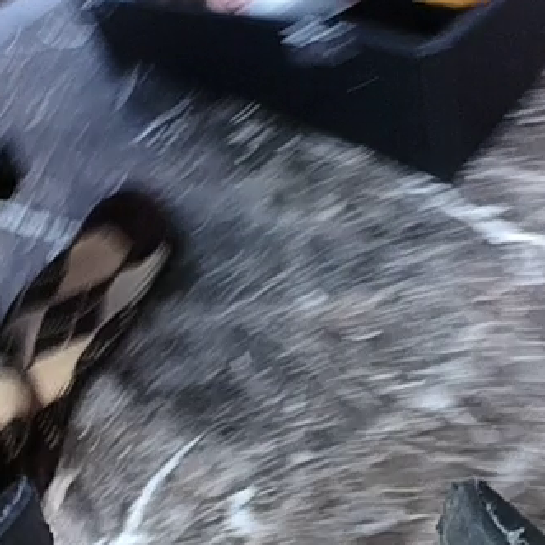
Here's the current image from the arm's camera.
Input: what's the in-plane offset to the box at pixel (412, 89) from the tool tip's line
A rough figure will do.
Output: 7 cm right / 4 cm up
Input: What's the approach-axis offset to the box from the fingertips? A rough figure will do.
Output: 17 cm
